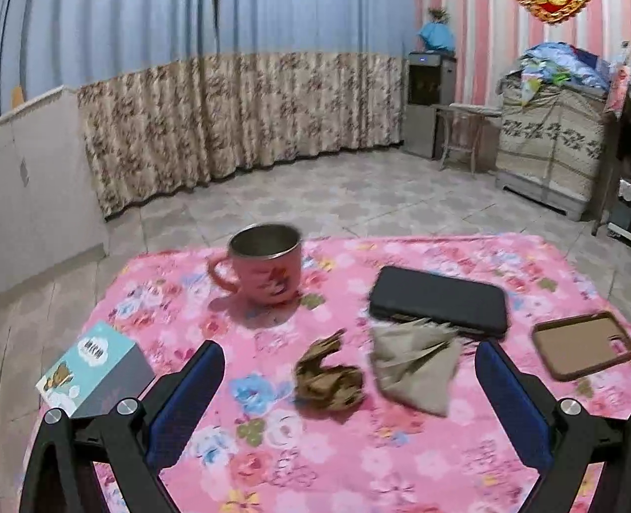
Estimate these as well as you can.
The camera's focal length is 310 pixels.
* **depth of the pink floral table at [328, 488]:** 16.7cm
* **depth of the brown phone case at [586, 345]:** 22.9cm
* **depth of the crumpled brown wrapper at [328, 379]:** 22.0cm
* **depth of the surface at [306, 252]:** 41.9cm
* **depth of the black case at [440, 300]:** 30.4cm
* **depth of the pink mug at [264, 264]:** 29.3cm
